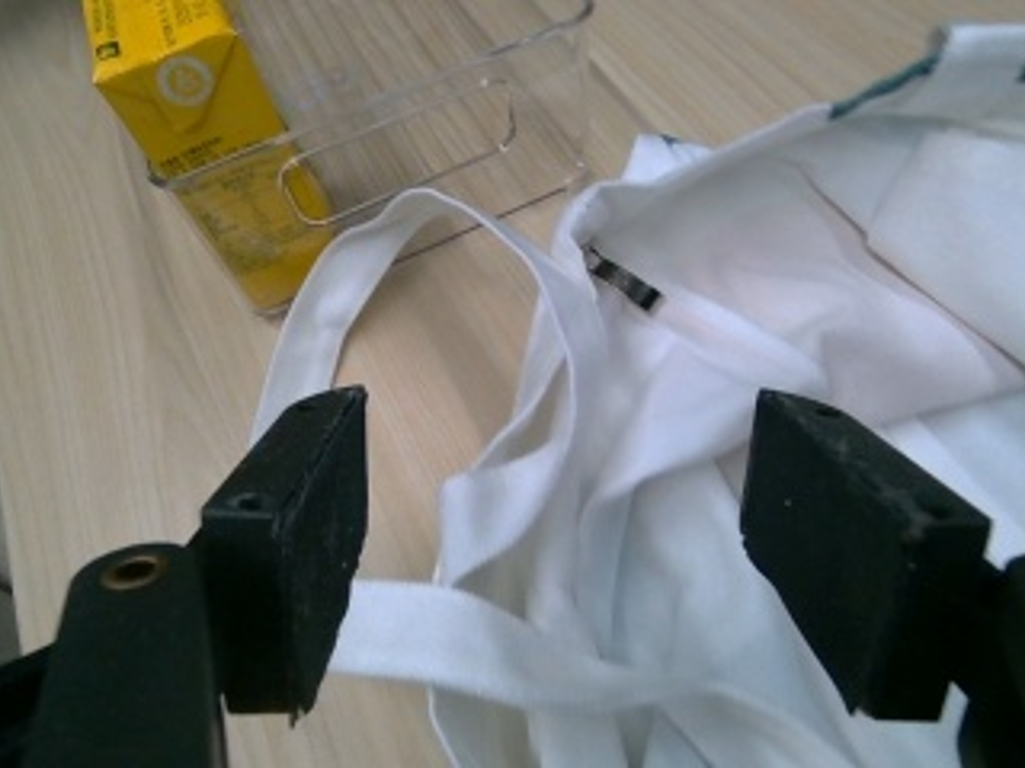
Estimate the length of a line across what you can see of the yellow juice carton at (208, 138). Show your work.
Real span ≈ 4.1 cm
Edges: (153, 169), (274, 103)
Span in pixels = √((274 − 153)² + (169 − 103)²) = 138 px
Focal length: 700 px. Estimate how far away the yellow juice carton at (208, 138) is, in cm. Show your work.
Distance = focal length × real span ÷ span in pixels = 700 × 4.1 ÷ 138 = 20.8 cm
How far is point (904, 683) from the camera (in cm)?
7.0
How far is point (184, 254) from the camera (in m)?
0.306
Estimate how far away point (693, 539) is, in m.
0.201
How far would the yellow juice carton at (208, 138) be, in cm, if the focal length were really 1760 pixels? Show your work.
Distance = focal length × real span ÷ span in pixels = 1760 × 4.1 ÷ 138 = 52.3 cm
